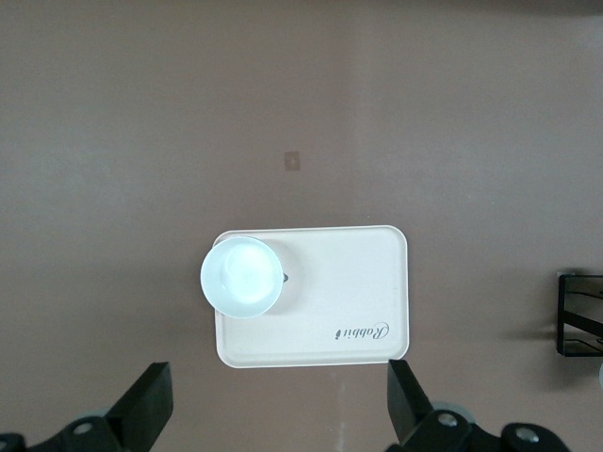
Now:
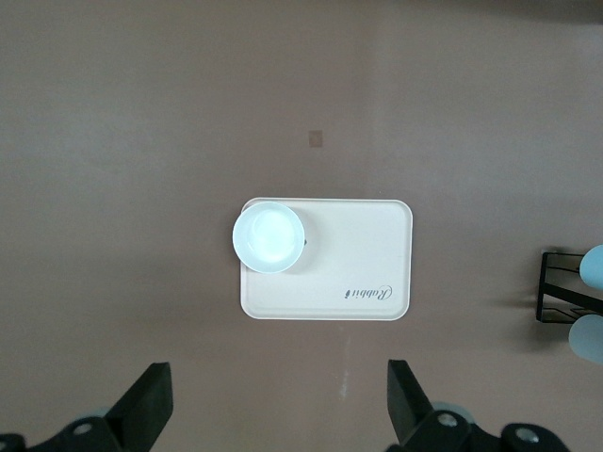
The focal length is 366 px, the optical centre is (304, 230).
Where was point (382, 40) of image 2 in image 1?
[361, 48]
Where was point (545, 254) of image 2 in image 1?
[562, 277]
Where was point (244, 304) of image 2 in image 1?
[221, 352]
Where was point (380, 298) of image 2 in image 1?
[375, 337]
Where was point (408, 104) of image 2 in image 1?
[394, 117]
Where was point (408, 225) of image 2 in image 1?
[402, 253]
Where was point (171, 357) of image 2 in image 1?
hidden
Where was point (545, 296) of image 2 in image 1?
[565, 325]
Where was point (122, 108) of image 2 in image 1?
[74, 139]
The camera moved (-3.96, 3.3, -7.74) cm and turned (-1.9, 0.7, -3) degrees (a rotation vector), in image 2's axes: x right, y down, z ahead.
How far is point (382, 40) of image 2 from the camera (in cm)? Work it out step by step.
In image 1: (361, 48)
Lens distortion: small
Corrected for the turn = (361, 48) rotated by (1.9, -0.7, 3) degrees = (367, 36)
Parallax in x = 367 - 382 = -15 px
Pixels from centre = 367 - 304 = 63 px
Depth = (focal length * move right - pixels from centre * move ahead) / parallax = (366 * (-3.96) - 63 * (-7.74)) / (-15) = (-1449.36 - (-487.62)) / (-15) = -961.74 / (-15) = 64.1 cm
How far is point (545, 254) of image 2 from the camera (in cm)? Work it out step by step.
In image 1: (562, 277)
Lens distortion: small
Corrected for the turn = (562, 277) rotated by (1.9, -0.7, 3) degrees = (552, 278)
Parallax in y = 278 - 254 = 24 px
Pixels from centre = 278 - 230 = 48 px
Depth = (focal length * move down - pixels from centre * move ahead) / parallax = (366 * 3.3 - 48 * (-7.74)) / 24 = (1207.8 - (-371.52)) / 24 = 1579.32 / 24 = 65.8 cm
